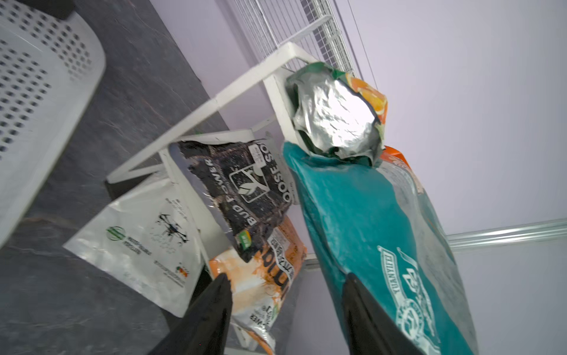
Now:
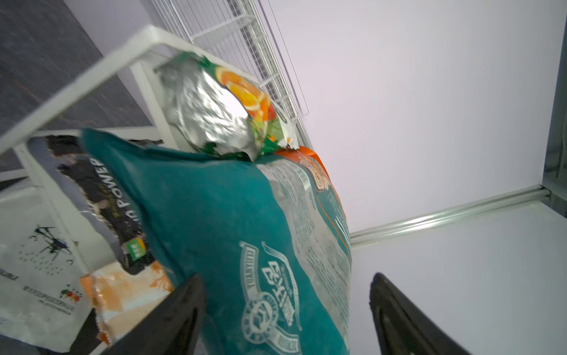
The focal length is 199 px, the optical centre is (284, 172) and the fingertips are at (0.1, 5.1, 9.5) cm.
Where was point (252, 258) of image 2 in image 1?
[392, 263]
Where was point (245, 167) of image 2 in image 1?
[369, 171]
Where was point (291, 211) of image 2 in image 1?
[411, 217]
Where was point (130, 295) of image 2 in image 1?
[240, 279]
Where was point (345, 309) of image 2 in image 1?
[472, 327]
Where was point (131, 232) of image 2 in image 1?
[240, 224]
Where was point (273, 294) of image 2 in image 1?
[416, 301]
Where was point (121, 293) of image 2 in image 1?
[234, 276]
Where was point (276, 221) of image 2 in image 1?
[404, 227]
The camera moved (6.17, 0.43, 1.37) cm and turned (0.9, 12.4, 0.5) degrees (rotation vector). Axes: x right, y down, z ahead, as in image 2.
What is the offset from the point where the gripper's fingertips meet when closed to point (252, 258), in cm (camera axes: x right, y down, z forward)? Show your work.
In image 1: (392, 263)
Lens distortion: small
Without the rotation = (392, 263) rotated by (-0.9, -12.4, -0.5) degrees = (343, 258)
Parallax in x = 343 - 252 = 91 px
Pixels from centre = 343 - 284 = 59 px
Depth = (focal length * move right - pixels from centre * move ahead) / parallax = (199 * 6.17 - 59 * 1.37) / 91 = (1227.83 - 80.83) / 91 = 1147 / 91 = 12.6 cm
Right of the camera ≈ -2.0 cm
Down from the camera ≈ 5.1 cm
From the fingertips = (right, down, depth) - fingertips = (-2.0, 5.1, 12.6) - (0.1, 5.1, 9.5) = (-2.1, 0.0, 3.1) cm
Is that point where the fingertips would close? no
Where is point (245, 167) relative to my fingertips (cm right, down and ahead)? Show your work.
In image 1: (369, 171)
Lens distortion: small
Without the rotation = (369, 171) rotated by (-0.9, -12.4, -0.5) degrees = (322, 174)
Parallax in x = 322 - 245 = 77 px
Pixels from centre = 322 - 284 = 38 px
Depth = (focal length * move right - pixels from centre * move ahead) / parallax = (199 * 6.17 - 38 * 1.37) / 77 = (1227.83 - 52.06) / 77 = 1175.77 / 77 = 15.3 cm
Right of the camera = (x - centre x) * depth / focal length = (245 - 284) * 15.3 / 199 = -3.0 cm
Down from the camera = (y - centre y) * depth / focal length = (167 - 172) * 15.3 / 199 = -0.4 cm
From the fingertips = (right, down, depth) - fingertips = (-3.0, -0.4, 15.3) - (0.1, 5.1, 9.5) = (-3.1, -5.5, 5.8) cm
Is that point where the fingertips would close? no
